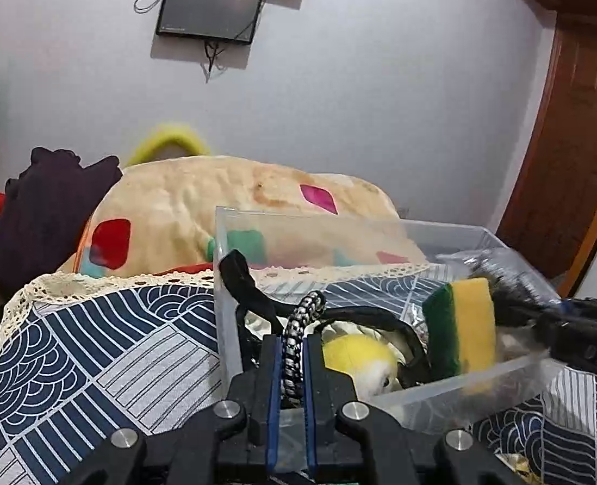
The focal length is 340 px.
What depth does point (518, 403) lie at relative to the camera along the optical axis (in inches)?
7.66

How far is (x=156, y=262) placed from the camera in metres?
0.498

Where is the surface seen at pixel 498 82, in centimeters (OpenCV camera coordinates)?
(126.3, -102.8, 166.5)

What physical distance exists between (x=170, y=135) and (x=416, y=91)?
1.243 meters

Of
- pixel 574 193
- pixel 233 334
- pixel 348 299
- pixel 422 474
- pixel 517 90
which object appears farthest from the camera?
pixel 517 90

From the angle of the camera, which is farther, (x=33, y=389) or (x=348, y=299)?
(x=348, y=299)

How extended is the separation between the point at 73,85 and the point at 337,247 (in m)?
1.443

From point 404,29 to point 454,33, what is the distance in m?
0.351

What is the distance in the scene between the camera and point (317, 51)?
1.337m

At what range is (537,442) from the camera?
0.539 ft

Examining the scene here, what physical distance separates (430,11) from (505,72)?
2.314ft

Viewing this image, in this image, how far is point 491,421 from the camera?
183mm

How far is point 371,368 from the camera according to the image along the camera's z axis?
0.145 meters

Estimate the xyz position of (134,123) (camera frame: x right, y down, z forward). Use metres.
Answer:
(-0.703, -0.522, 1.258)

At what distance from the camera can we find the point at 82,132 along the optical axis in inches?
46.66

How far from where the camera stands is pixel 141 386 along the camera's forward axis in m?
0.174

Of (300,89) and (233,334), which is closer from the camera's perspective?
(233,334)
